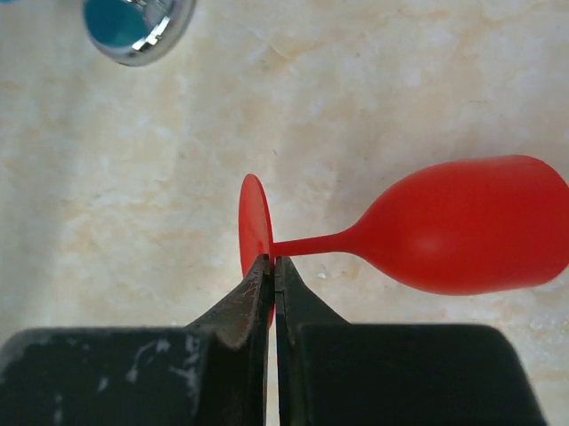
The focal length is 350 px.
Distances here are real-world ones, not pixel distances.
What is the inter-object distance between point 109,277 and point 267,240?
1.047ft

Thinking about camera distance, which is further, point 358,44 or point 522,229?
point 358,44

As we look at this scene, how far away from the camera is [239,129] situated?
340 millimetres

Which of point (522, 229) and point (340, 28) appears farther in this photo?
point (340, 28)

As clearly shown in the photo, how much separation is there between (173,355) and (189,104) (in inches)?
14.34

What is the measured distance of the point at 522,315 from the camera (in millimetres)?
252

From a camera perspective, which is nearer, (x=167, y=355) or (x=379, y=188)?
(x=167, y=355)

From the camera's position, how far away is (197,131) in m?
0.36

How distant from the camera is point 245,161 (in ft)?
1.10

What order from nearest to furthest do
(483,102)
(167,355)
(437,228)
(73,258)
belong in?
(167,355) < (437,228) < (483,102) < (73,258)

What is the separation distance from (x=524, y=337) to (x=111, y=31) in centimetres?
47.9

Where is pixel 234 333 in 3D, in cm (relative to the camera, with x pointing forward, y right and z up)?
(7.2, -1.0, -2.5)

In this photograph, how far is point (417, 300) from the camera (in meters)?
0.28

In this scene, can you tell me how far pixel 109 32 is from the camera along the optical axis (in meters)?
0.38

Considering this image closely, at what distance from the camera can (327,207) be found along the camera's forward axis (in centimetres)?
30.7

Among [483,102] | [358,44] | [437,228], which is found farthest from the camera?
[358,44]

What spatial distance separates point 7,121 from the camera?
468 mm

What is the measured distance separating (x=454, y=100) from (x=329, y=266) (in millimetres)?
168

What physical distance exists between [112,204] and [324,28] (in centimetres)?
29.3

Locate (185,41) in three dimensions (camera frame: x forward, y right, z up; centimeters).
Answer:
(36.6, -10.4, 18.1)

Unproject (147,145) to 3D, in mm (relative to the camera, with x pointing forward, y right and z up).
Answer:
(381, -150, 74)

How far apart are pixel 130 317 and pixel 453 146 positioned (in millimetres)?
364

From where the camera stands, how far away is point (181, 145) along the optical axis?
365mm
